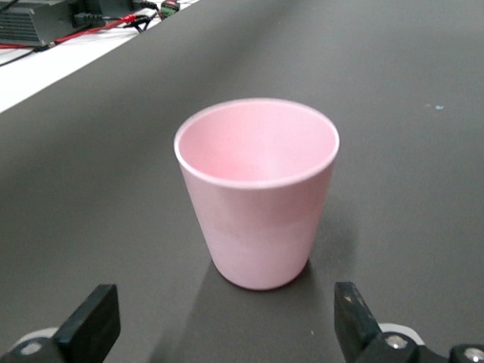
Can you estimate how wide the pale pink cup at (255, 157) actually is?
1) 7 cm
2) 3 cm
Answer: 1) 7 cm
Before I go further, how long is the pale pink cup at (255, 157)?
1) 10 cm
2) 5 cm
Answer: 1) 10 cm
